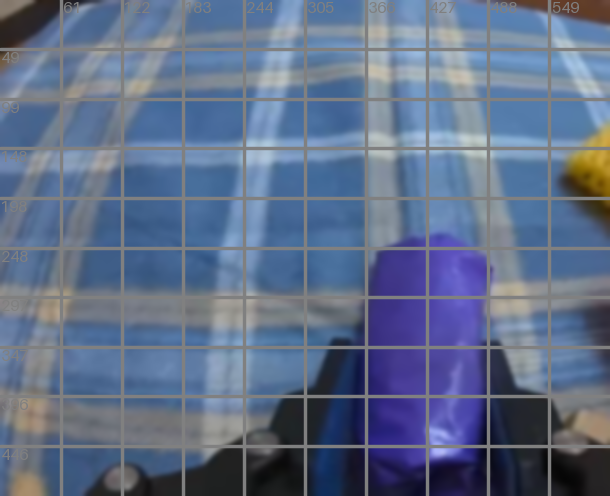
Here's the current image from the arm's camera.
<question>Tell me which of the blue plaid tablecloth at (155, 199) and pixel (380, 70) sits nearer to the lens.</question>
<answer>blue plaid tablecloth at (155, 199)</answer>
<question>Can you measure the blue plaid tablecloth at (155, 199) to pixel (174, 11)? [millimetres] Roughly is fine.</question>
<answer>149</answer>
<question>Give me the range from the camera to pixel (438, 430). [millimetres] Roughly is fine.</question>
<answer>91</answer>
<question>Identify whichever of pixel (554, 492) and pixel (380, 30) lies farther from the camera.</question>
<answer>pixel (380, 30)</answer>
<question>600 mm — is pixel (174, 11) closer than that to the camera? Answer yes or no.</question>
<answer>Yes.</answer>
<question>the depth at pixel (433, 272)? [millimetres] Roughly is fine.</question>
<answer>118</answer>
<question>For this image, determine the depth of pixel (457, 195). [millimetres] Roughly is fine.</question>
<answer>161</answer>
